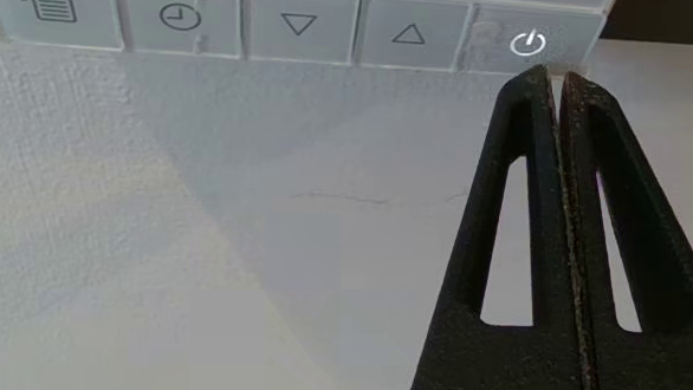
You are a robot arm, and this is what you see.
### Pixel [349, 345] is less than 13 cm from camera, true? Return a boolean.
False

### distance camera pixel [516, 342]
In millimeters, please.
About 83 mm.

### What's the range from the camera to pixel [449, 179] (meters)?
About 0.173 m.

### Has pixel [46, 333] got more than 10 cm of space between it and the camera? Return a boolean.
True

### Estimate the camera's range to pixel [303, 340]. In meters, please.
About 0.237 m.

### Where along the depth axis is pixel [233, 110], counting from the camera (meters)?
About 0.152 m.

